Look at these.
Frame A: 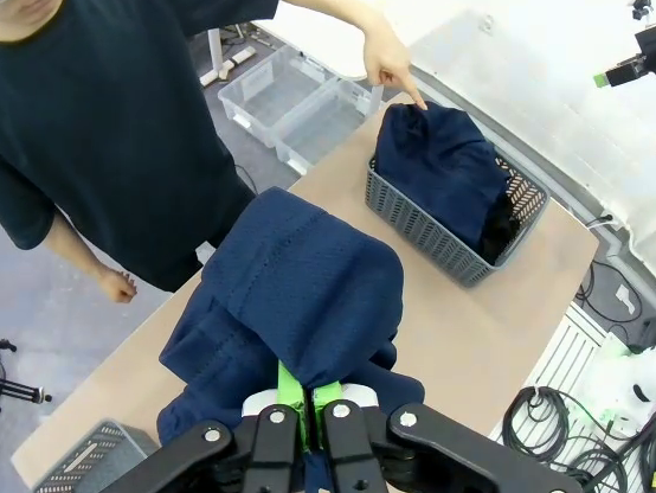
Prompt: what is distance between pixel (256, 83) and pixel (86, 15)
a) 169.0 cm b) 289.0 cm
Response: a)

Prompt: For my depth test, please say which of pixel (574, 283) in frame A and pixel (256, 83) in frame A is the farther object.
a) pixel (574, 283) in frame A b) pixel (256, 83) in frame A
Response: b)

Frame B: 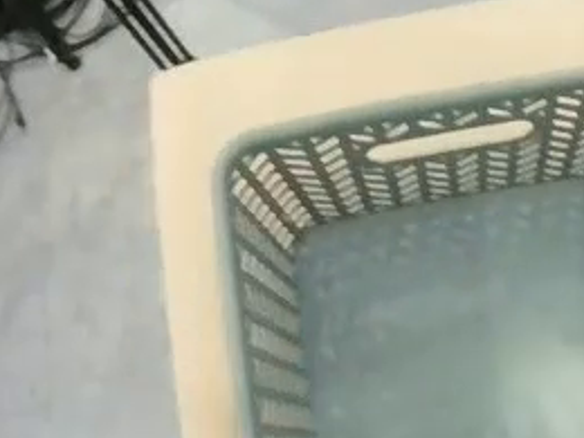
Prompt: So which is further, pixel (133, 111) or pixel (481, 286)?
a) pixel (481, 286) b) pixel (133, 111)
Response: b)

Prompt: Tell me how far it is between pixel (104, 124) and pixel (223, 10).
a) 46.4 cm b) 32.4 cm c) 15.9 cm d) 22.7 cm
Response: b)

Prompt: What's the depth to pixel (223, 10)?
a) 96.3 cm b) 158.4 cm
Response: b)

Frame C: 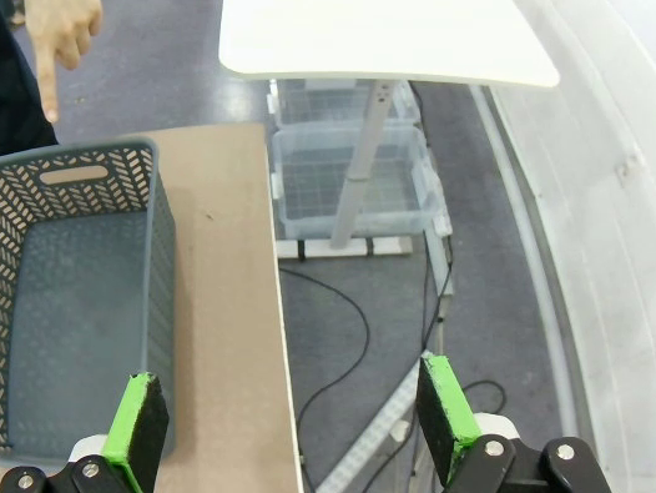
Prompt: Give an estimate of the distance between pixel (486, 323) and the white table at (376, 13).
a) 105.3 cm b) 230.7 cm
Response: a)

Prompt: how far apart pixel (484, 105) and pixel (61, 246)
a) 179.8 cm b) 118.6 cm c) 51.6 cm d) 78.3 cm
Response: a)

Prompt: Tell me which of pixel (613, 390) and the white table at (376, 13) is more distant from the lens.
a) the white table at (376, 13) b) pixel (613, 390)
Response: b)

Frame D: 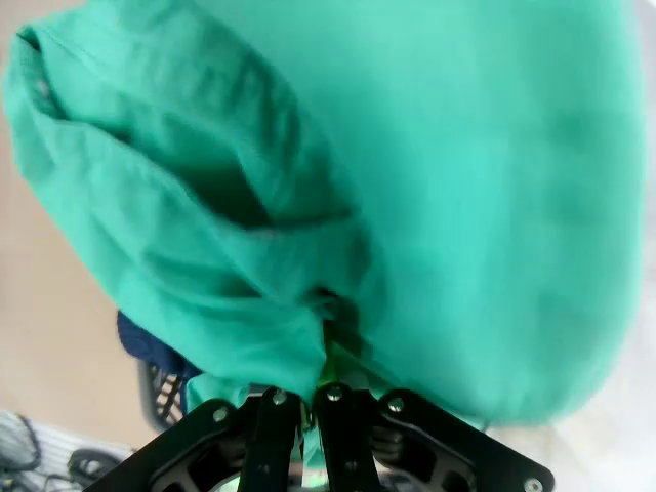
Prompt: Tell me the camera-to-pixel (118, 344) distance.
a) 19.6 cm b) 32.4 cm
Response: b)

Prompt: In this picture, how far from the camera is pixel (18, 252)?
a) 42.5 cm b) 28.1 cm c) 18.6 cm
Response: b)

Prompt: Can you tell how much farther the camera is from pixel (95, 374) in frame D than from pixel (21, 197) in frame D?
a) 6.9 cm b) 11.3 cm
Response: a)

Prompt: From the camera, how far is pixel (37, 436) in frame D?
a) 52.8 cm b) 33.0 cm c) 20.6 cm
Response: a)

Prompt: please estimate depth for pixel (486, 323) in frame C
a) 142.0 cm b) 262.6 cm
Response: a)

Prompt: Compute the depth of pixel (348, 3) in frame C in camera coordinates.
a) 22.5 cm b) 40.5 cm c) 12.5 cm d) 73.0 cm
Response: d)

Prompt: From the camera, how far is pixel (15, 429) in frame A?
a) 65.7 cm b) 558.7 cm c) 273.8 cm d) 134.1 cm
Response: d)

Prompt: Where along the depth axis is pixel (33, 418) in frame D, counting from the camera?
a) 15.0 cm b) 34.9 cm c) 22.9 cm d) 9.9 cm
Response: b)

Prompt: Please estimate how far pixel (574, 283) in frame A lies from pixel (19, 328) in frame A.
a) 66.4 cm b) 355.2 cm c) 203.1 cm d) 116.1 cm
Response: c)

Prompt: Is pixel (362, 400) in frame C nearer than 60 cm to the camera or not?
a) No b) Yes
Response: a)

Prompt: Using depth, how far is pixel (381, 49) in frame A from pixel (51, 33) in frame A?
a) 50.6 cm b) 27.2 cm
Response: a)

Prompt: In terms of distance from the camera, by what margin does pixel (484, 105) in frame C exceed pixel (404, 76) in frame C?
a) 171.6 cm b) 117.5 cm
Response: b)

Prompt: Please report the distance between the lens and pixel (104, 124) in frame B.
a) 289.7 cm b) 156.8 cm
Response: b)

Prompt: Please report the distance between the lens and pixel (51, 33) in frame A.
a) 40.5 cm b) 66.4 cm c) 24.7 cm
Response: a)

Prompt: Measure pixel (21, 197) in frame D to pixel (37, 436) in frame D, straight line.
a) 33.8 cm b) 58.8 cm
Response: b)

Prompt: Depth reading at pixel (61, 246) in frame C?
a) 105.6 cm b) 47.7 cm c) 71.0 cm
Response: b)

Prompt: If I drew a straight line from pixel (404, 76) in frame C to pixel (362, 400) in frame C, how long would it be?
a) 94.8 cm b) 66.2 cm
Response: a)

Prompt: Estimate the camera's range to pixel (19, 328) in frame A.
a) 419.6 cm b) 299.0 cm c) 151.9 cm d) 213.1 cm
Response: c)

